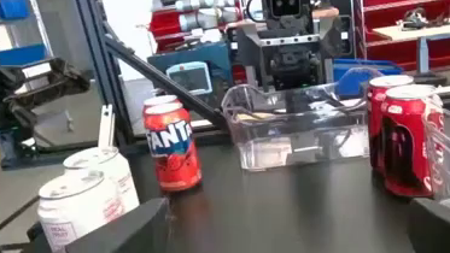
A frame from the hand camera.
Under 20 centimetres from my fingertips to the soda can at <103, 159>? True or false? False.
How big is the sideways gap from the hand to the red Coca-Cola can at <381, 83>, and which way in centimeters? Tell me briefly. Roughly 15.2 centimetres right.
